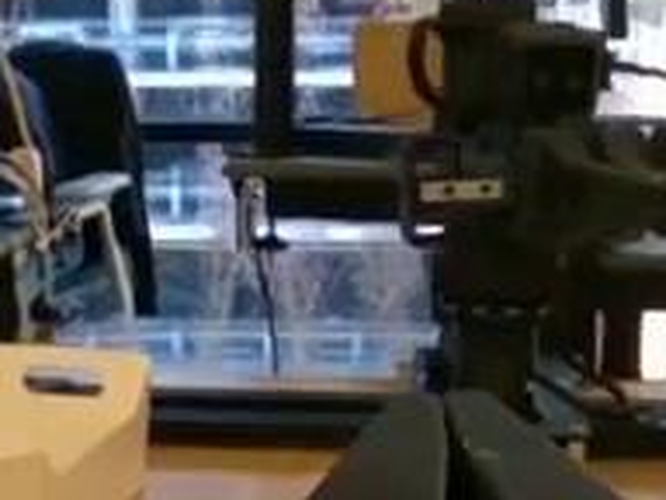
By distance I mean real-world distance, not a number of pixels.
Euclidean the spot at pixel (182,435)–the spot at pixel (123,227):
228.9 cm
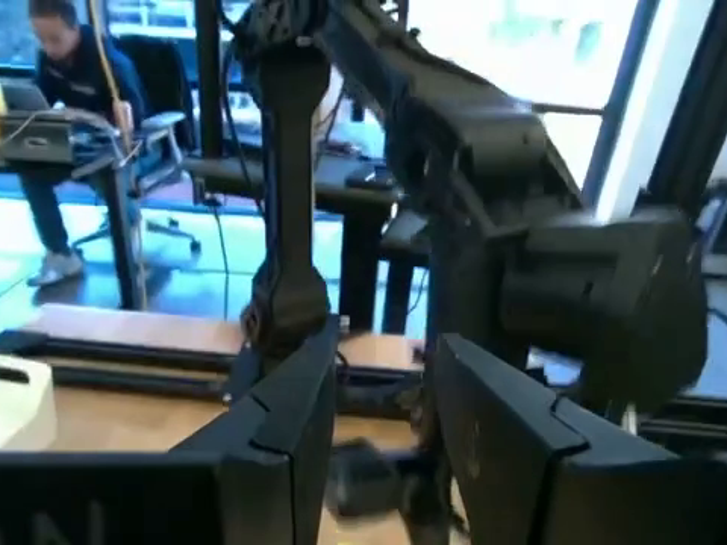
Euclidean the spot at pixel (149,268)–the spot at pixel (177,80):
99.3 cm
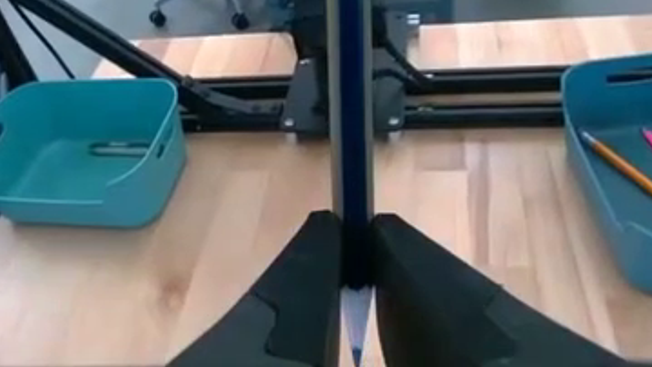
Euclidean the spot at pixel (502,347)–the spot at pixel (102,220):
53.2 cm
